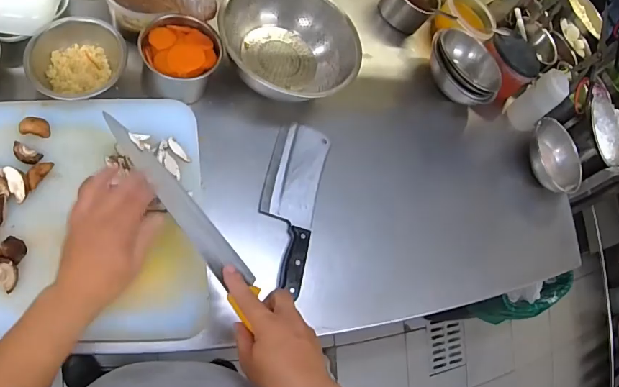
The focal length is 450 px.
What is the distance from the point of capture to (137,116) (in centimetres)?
59.2

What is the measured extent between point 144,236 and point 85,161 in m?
0.182

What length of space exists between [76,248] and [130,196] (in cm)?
7.8

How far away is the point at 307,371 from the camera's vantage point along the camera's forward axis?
0.415m

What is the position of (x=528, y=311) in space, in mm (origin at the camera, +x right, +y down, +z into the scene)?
(759, 386, 1318)

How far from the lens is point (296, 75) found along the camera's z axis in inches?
28.94

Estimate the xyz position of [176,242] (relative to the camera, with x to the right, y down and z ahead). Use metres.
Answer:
(-0.155, 0.059, 0.507)

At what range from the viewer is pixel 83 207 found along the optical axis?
16.60 inches

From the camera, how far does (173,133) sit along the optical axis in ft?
1.973

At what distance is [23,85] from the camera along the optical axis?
0.623 meters

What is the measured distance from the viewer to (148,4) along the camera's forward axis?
23.85 inches

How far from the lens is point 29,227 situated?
0.485m

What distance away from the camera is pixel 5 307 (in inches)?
17.93

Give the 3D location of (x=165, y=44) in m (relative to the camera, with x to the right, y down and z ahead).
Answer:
(-0.207, -0.224, 0.609)
